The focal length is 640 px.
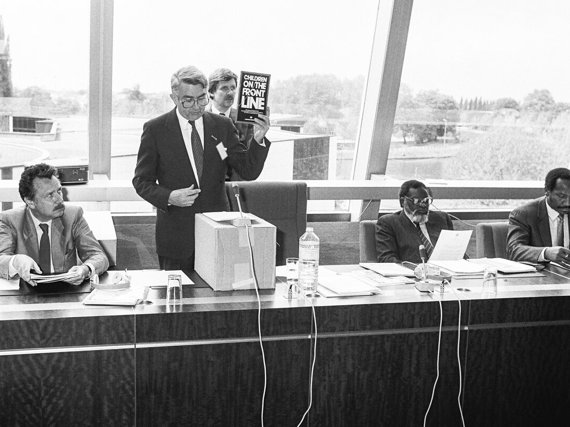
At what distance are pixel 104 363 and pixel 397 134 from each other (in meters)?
4.01

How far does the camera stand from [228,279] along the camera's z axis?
8.46ft

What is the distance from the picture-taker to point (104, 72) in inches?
184

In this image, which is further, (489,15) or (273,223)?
(489,15)

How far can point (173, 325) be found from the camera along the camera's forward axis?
2.32 m

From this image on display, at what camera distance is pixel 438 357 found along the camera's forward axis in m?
2.60

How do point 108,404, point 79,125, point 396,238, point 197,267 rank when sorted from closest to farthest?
point 108,404
point 197,267
point 396,238
point 79,125

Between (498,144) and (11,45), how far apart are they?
14.2 ft

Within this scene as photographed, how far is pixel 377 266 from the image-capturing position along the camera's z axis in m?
3.14

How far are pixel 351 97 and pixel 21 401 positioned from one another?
3950 millimetres

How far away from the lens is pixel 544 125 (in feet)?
20.7

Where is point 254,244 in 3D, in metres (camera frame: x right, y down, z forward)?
(-0.12, 0.12, 2.54)

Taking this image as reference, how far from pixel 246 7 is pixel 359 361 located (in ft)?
10.9

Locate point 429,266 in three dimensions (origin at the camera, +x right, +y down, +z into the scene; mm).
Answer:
(677, 247, 3011)

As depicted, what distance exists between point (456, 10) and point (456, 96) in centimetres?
76

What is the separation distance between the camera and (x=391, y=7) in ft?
16.4

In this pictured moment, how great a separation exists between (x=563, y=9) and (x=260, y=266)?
468 cm

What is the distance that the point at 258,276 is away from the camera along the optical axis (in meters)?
2.61

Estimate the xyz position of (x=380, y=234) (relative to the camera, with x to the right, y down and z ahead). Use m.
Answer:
(0.52, 0.12, 3.52)

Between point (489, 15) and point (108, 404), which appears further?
point (489, 15)

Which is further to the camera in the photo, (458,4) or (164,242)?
(458,4)

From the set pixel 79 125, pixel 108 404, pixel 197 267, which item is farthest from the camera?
pixel 79 125

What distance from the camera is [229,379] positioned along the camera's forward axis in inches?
94.2
